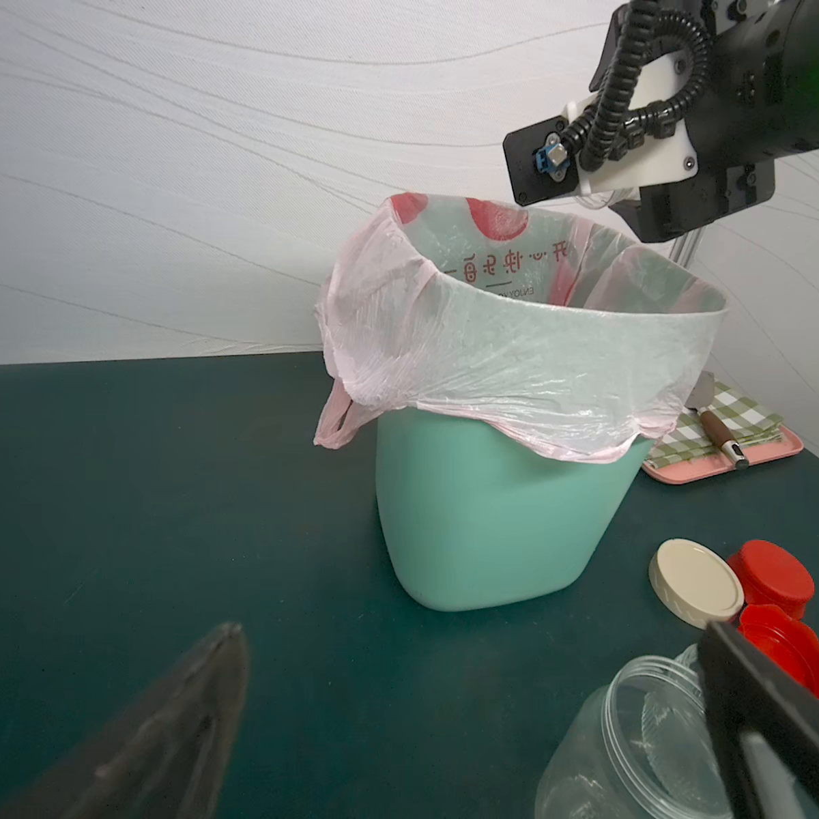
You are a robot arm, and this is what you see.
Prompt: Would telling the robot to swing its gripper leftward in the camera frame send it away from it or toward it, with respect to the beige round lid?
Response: away from it

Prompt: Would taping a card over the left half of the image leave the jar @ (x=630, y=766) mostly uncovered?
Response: yes

